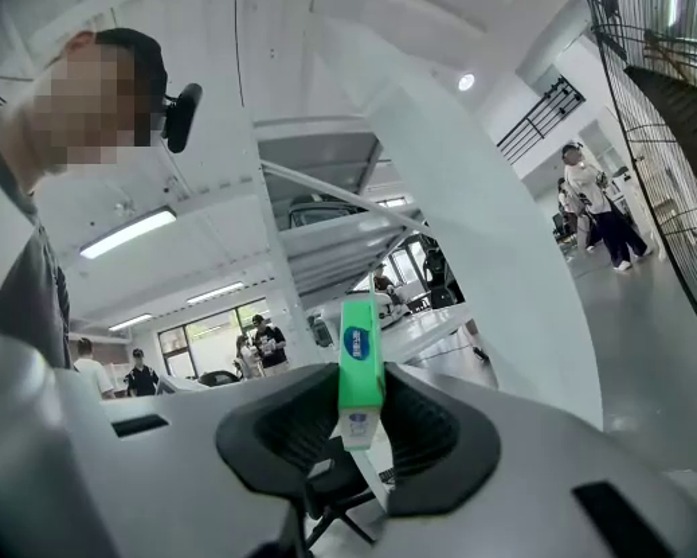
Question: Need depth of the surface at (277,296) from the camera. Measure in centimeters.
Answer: 463.4

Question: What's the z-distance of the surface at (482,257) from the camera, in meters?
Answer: 0.440

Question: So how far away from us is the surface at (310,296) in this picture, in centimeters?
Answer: 151.5

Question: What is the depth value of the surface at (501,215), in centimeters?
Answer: 38.3

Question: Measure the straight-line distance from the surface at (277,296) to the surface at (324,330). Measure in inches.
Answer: 140.2

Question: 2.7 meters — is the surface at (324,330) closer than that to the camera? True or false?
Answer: true

